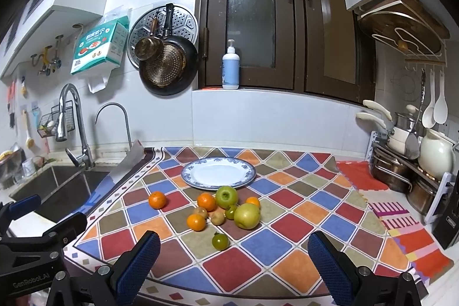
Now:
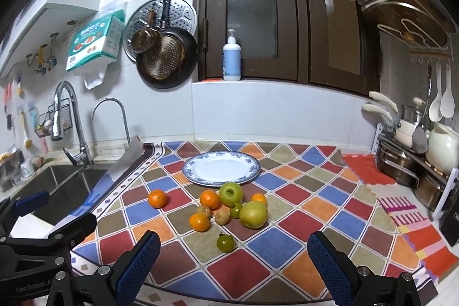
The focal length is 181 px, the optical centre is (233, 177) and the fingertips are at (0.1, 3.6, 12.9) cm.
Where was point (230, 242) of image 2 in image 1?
[224, 241]
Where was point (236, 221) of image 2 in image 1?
[231, 222]
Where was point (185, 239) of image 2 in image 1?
[182, 237]
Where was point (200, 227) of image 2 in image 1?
[196, 226]
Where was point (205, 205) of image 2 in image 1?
[202, 207]
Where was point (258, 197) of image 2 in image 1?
[252, 200]
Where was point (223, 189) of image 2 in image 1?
[219, 192]
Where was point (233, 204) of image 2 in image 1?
[228, 207]
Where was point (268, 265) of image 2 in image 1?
[259, 262]
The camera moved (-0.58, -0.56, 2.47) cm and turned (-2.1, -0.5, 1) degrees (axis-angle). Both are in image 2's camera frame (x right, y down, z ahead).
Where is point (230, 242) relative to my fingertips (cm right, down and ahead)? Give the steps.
Match in image 1: (224, 241)
Lens distortion: small
With the camera's turn undone = (224, 241) rotated by (2.1, 0.5, -1) degrees = (227, 234)
Disparity in y = 234 - 242 = -8 px, too small to triangulate
Depth by eye ~ 26.7 cm
Right of the camera ~ -0.5 cm
Down from the camera ~ 10.0 cm
Offset = (right, down, depth) - fingertips = (-0.5, 10.0, 26.7) - (0.1, 3.6, 12.9) = (-0.6, 6.4, 13.8) cm
Would closing now pinch that exact spot? no
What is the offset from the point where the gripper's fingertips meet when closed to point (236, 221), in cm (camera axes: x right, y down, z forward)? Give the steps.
Match in image 1: (231, 222)
Lens distortion: small
With the camera's turn undone = (231, 222) rotated by (2.1, 0.5, -1) degrees = (233, 215)
Disparity in y = 215 - 221 = -6 px, too small to triangulate
Depth by eye ~ 33.7 cm
Right of the camera = (x - centre x) * depth / focal length = (236 - 233) * 33.7 / 181 = 0.6 cm
Down from the camera = (y - centre y) * depth / focal length = (221 - 177) * 33.7 / 181 = 8.2 cm
Offset = (right, down, depth) - fingertips = (0.6, 8.2, 33.7) - (0.1, 3.6, 12.9) = (0.5, 4.6, 20.8) cm
Would closing now pinch that exact spot? no
